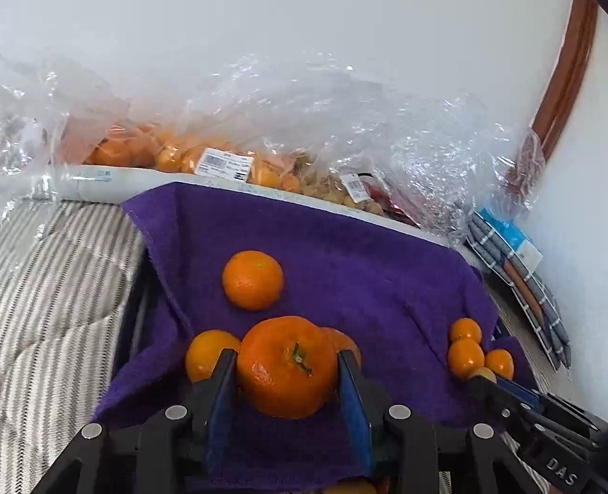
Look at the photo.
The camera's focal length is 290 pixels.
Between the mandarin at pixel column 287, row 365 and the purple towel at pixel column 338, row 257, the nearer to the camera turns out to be the mandarin.
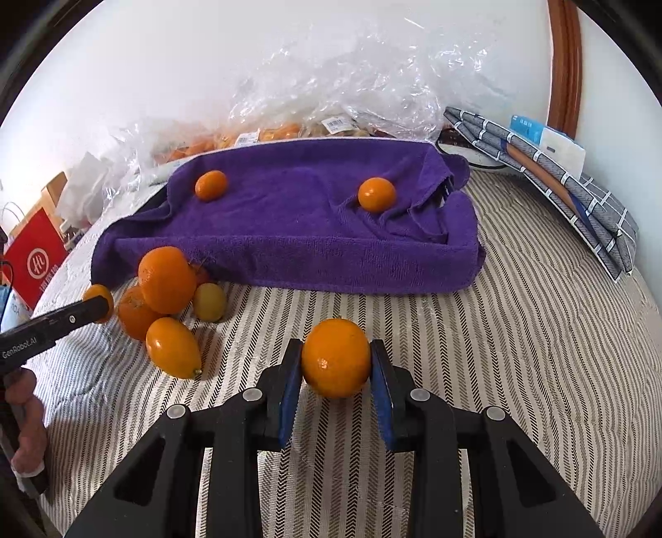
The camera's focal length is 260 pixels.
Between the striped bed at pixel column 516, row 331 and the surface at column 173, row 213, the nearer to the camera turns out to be the striped bed at pixel column 516, row 331.
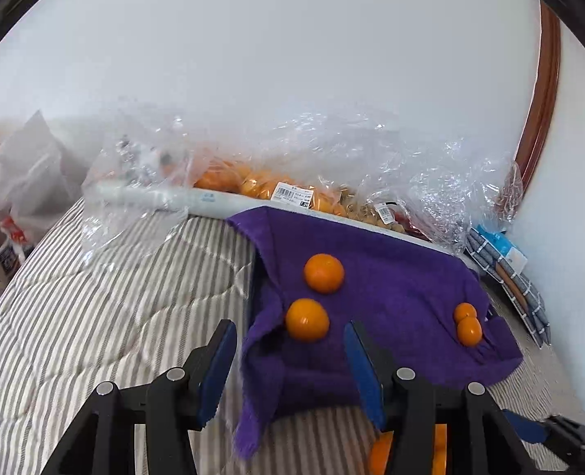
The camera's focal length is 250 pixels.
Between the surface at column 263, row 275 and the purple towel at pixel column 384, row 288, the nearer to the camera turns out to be the surface at column 263, row 275.
